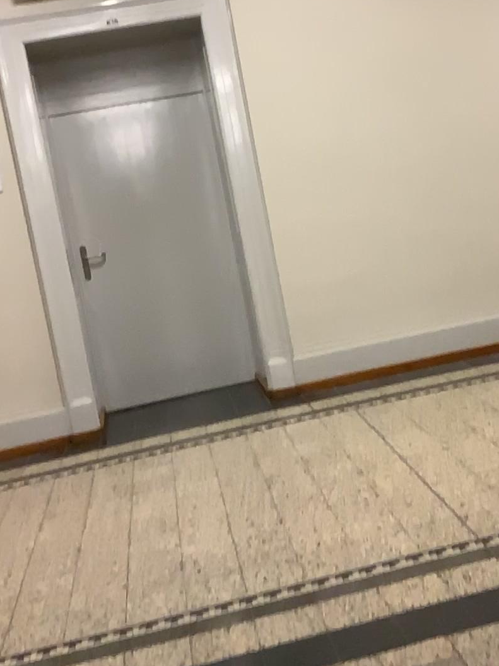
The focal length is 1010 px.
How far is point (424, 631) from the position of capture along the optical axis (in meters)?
2.90

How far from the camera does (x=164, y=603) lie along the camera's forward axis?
3461 mm

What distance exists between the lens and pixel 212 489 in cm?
456

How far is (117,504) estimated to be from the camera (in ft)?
15.2

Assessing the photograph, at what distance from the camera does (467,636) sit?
282 cm

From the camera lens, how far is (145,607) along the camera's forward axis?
11.3 feet
